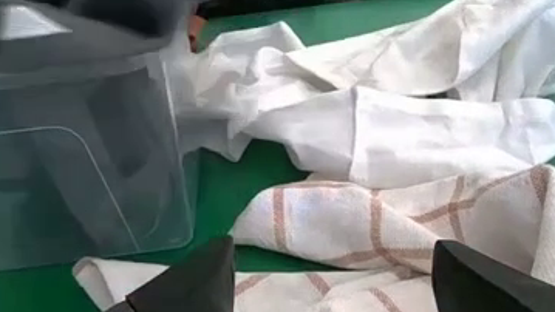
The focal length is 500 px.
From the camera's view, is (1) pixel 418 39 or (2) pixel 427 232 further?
(1) pixel 418 39

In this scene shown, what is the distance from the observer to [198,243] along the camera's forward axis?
34.8 centimetres

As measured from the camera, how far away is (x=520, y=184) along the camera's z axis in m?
0.240

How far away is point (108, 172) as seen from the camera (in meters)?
0.294

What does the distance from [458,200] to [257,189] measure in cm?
16.4

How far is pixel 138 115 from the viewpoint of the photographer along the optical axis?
0.271 meters

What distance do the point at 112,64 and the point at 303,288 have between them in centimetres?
15.6

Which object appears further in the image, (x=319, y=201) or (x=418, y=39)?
(x=418, y=39)

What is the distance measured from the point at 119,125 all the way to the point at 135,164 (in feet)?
0.092

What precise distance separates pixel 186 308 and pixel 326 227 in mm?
232

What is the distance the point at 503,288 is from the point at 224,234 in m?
0.285

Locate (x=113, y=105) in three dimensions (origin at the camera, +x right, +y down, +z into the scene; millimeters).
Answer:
(-86, -26, 266)

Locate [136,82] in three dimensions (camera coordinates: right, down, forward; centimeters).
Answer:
(-7.1, -3.7, 25.7)

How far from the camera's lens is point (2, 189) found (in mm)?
293

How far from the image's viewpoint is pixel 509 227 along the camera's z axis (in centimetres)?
24.7

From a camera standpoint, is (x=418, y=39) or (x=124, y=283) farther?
(x=418, y=39)

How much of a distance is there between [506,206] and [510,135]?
135 mm

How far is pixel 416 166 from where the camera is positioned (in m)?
0.336

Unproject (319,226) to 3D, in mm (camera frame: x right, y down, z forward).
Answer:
(25, 42, 302)

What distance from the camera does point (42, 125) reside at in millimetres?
267

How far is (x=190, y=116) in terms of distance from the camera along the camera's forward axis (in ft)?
1.145
